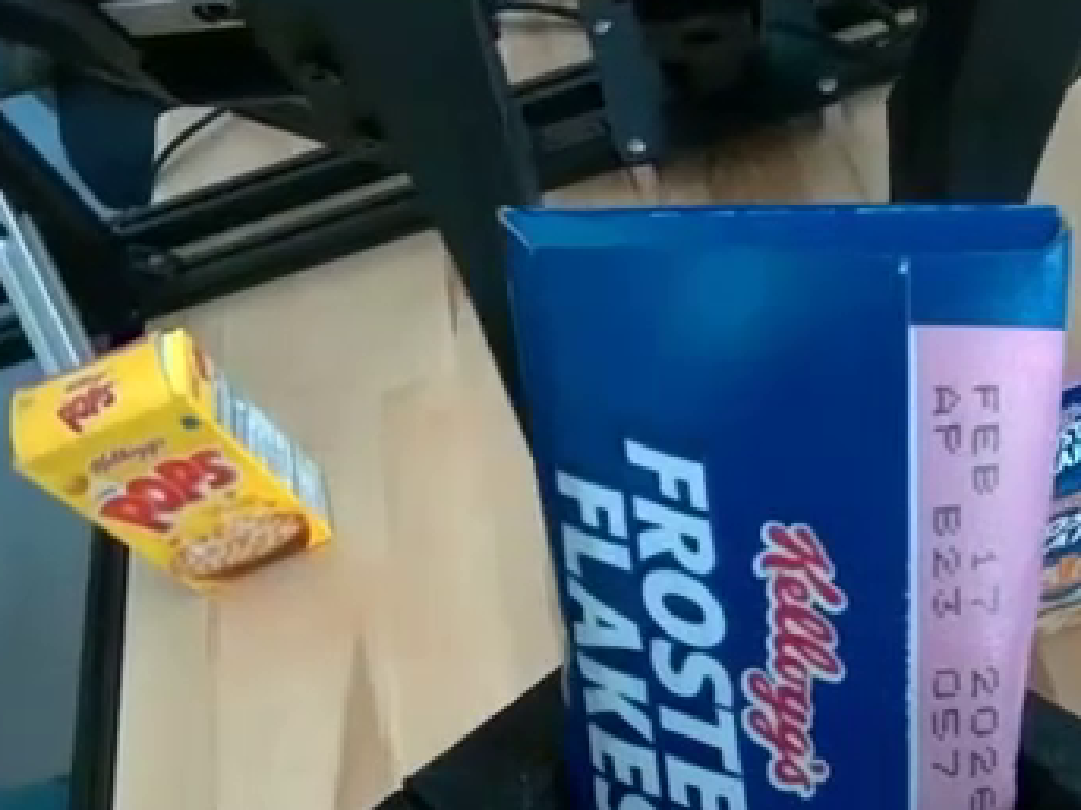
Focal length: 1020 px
Which way must the camera pan, left or right, for the yellow cereal box at (x=143, y=442) to leave the frame without ever passing the middle?
(A) right
(B) left
Answer: A
When the yellow cereal box at (x=143, y=442) is dragged toward the photo's centre, which side of it leads, right or left?
(A) right
(B) left
Answer: A
